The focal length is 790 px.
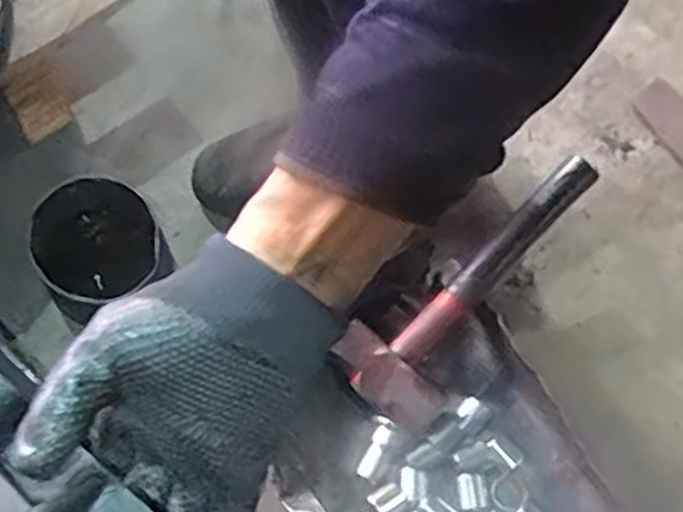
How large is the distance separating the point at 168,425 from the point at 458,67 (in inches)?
7.49

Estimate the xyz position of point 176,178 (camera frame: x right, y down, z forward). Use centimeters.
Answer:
(-15.6, -7.4, 73.1)

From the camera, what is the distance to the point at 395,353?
62.5 cm

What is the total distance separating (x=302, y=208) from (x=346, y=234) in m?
0.022

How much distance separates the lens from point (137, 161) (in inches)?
29.10

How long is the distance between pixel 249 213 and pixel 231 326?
0.166 feet

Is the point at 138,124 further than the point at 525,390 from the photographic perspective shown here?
Yes

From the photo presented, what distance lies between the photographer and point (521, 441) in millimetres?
640

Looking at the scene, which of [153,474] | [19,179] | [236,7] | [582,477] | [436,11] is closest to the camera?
[436,11]

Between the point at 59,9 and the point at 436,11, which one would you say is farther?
the point at 59,9

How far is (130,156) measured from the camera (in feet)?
2.430

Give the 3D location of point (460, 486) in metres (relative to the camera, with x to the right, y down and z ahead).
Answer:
(0.090, 0.176, 0.615)

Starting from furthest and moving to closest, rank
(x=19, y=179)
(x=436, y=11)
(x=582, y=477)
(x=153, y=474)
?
(x=19, y=179) → (x=582, y=477) → (x=153, y=474) → (x=436, y=11)

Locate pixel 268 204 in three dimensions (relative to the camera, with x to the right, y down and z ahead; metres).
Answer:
(-0.031, -0.022, 0.330)

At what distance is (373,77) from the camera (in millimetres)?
319

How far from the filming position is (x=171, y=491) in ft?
1.190

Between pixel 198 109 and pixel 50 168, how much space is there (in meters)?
0.155

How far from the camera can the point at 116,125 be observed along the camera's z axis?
75.3 cm

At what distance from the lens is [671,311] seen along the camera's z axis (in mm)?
722

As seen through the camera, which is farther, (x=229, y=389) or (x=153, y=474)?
(x=153, y=474)

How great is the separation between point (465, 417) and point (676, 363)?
0.667 feet

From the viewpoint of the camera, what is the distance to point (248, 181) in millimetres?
693

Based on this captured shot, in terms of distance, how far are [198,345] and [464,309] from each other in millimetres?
363
